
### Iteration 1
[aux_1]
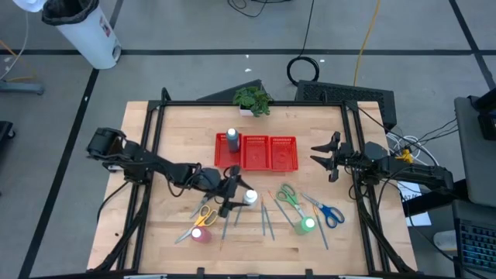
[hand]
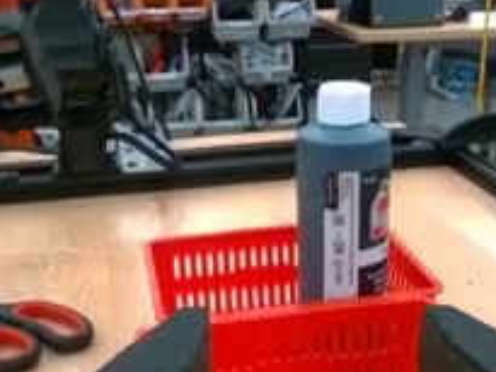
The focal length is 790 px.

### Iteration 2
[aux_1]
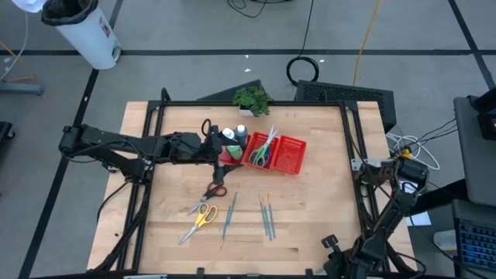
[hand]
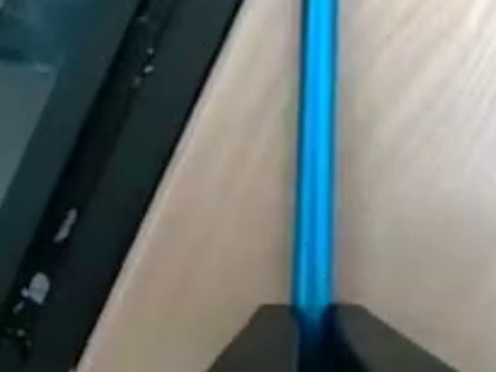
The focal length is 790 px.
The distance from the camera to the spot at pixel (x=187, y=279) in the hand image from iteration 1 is 0.438 m.
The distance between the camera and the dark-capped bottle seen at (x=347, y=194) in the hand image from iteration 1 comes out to 0.381 m.
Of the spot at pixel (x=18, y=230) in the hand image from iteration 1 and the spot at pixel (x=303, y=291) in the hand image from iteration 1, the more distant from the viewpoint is the spot at pixel (x=18, y=230) in the hand image from iteration 1.
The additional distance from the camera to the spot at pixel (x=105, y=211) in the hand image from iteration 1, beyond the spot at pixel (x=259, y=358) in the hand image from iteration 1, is 0.317 m.
